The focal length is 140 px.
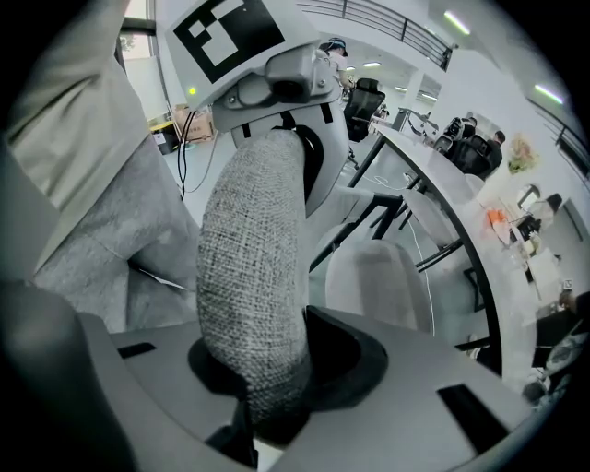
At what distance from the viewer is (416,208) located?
63.4 centimetres

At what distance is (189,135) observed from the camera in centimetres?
186.1

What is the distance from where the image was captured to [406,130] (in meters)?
2.307

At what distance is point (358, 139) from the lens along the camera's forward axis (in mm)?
1420

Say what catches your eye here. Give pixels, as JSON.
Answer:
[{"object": "curved white table", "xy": [442, 180]}]
